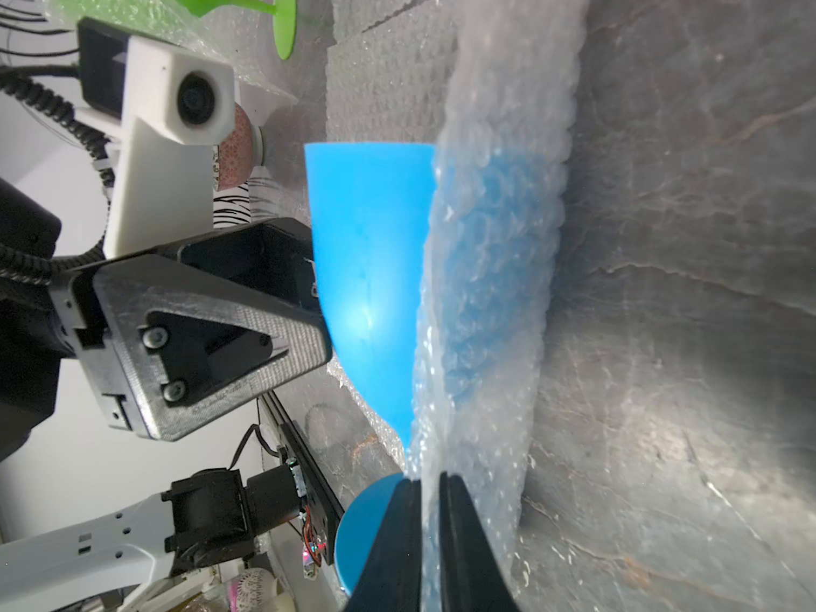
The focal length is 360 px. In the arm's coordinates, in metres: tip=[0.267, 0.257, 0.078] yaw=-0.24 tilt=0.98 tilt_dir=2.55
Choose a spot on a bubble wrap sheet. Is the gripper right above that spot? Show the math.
Bubble wrap sheet: at (391, 67)
Going straight down, the gripper lands at: (585, 413)
Gap right in the picture: about -0.130 m
Gap up in the picture: about 0.148 m
Picture right, in the arm's axes = (cos(yaw), sin(yaw)) = (cos(-0.24), sin(-0.24)) = (0.971, -0.238)
Picture up, in the arm's axes = (-sin(yaw), cos(yaw)) = (0.238, 0.971)
Move = gap right * picture right + gap up * picture up = -0.130 * (0.971, -0.238) + 0.148 * (0.238, 0.971) = (-0.091, 0.175) m
Goal = tip + move = (0.267, 0.257) + (-0.091, 0.175) = (0.176, 0.432) m
Distance to move = sqrt((-0.091)^2 + 0.175^2) = 0.197 m
Lined up (within 0.02 m)? 0.197 >= 0.02, so no
